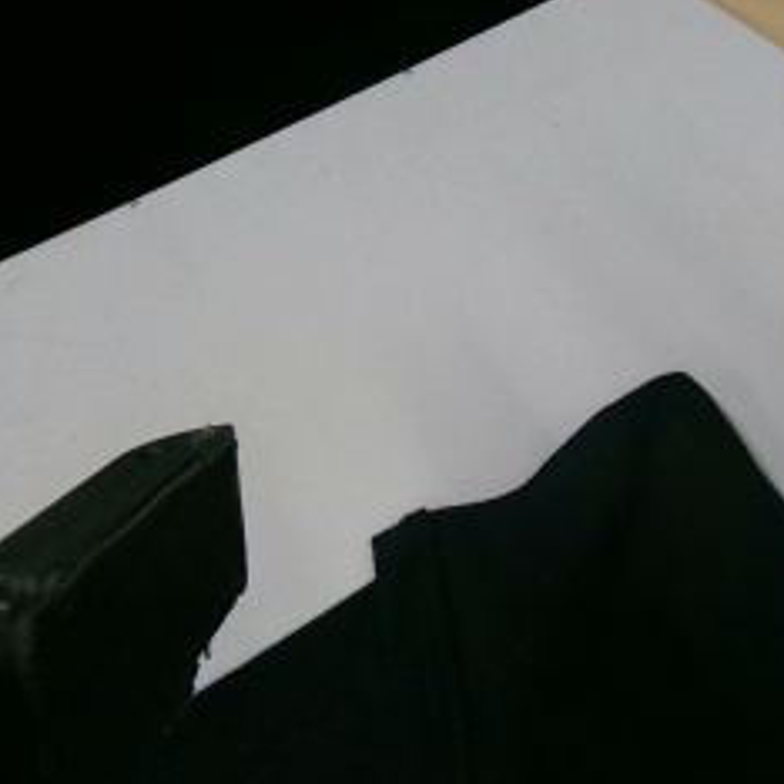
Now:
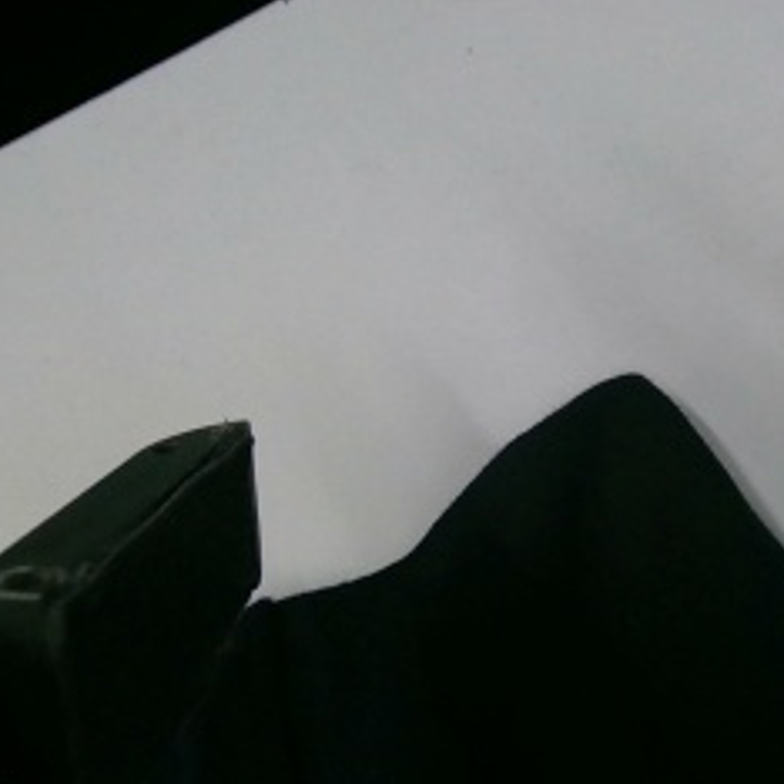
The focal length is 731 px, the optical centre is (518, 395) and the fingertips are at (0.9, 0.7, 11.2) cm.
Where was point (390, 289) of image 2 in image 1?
[493, 305]
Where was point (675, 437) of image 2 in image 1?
[713, 429]
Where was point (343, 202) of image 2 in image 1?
[457, 237]
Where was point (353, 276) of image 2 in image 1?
[464, 293]
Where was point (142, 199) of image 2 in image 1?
[300, 225]
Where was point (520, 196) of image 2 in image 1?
[594, 241]
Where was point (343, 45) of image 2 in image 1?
[454, 114]
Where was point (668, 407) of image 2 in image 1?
[708, 402]
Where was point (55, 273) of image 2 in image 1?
[235, 277]
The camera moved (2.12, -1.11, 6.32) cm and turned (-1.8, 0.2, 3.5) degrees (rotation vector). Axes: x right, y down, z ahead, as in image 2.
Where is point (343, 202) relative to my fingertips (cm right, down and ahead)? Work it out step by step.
Same point in image 1: (457, 237)
Lens distortion: small
Corrected for the turn = (457, 237) rotated by (1.8, -0.2, -3.5) degrees = (444, 217)
Parallax in x = 444 - 343 = 101 px
Pixels from centre = 444 - 518 = -74 px
Depth = (focal length * move right - pixels from centre * move ahead) / parallax = (731 * 2.12 - (-74) * 6.32) / 101 = (1549.72 - (-467.68)) / 101 = 2017.4 / 101 = 20.0 cm
Right of the camera = (x - centre x) * depth / focal length = (343 - 518) * 20.0 / 731 = -4.8 cm
Down from the camera = (y - centre y) * depth / focal length = (202 - 395) * 20.0 / 731 = -5.3 cm
Offset = (right, down, depth) - fingertips = (-4.8, -5.3, 20.0) - (0.9, 0.7, 11.2) = (-5.7, -6.0, 8.8) cm
Between the fingers? no
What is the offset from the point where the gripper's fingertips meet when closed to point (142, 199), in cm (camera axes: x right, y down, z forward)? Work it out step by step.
Same point in image 1: (300, 225)
Lens distortion: small
Corrected for the turn = (300, 225) rotated by (1.8, -0.2, -3.5) degrees = (285, 214)
Parallax in x = 285 - 142 = 143 px
Pixels from centre = 285 - 518 = -233 px
Depth = (focal length * move right - pixels from centre * move ahead) / parallax = (731 * 2.12 - (-233) * 6.32) / 143 = (1549.72 - (-1472.56)) / 143 = 3022.28 / 143 = 21.1 cm
Right of the camera = (x - centre x) * depth / focal length = (142 - 518) * 21.1 / 731 = -10.9 cm
Down from the camera = (y - centre y) * depth / focal length = (199 - 395) * 21.1 / 731 = -5.7 cm
Offset = (right, down, depth) - fingertips = (-10.9, -5.7, 21.1) - (0.9, 0.7, 11.2) = (-11.8, -6.4, 9.9) cm
Between the fingers? no
